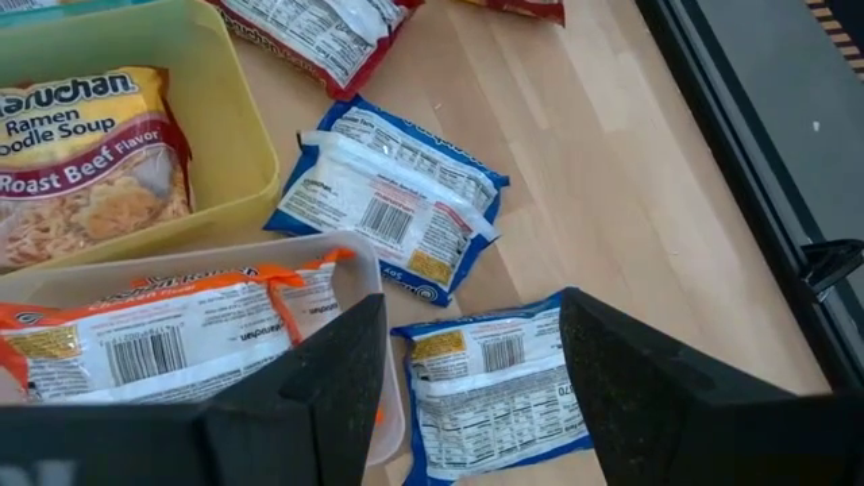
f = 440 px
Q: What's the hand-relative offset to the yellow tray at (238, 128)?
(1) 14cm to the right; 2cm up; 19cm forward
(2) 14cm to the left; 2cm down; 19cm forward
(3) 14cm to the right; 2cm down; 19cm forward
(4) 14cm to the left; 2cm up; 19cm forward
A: (4)
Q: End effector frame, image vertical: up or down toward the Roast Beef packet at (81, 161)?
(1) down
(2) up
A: (2)
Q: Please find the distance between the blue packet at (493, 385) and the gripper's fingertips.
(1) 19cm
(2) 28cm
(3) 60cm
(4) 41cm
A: (1)
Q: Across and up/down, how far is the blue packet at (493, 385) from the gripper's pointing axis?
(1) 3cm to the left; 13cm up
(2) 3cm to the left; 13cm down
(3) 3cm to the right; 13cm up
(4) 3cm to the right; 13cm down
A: (4)
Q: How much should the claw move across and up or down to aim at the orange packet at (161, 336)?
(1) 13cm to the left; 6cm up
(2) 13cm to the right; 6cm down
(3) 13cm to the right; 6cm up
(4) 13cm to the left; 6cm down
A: (4)
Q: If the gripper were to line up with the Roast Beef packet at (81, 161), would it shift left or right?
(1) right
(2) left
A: (2)
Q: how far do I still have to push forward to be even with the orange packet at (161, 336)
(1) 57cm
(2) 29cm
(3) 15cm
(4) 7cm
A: (4)
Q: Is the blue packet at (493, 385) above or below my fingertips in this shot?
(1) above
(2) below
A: (2)
